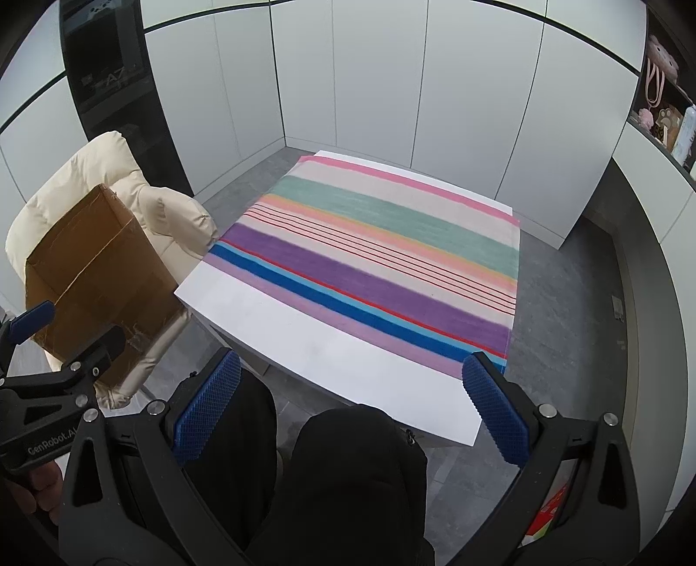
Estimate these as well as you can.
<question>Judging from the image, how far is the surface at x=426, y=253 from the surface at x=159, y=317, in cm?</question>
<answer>Approximately 52.0 centimetres.</answer>
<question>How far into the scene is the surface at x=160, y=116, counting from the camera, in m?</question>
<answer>Its depth is about 0.835 metres.</answer>
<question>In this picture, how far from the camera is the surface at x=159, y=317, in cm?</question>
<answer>Around 41.5 centimetres.</answer>
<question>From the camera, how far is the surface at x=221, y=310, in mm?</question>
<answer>That's 405 millimetres.</answer>
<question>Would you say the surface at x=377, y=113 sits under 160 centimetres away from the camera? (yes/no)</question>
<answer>yes</answer>
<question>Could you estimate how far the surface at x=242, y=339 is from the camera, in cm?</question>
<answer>37.5 centimetres, roughly.</answer>
